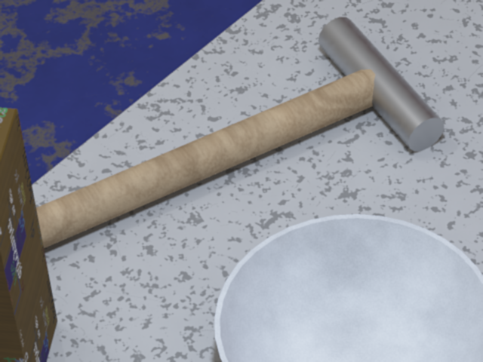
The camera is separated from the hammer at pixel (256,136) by 1.10m.
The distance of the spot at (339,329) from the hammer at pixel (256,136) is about 0.15m.
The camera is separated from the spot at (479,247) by 1.06m.
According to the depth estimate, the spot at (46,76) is 2.27m from the camera.
